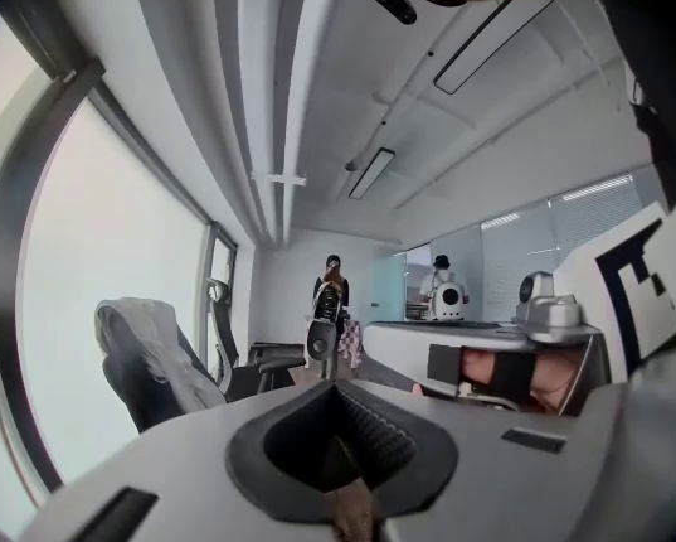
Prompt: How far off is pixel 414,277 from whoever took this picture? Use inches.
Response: 155.5

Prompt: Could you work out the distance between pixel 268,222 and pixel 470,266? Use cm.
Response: 297.6

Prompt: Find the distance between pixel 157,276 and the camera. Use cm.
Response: 95.5

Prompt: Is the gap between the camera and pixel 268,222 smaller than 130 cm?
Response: No.

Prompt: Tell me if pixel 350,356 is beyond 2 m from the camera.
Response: Yes.

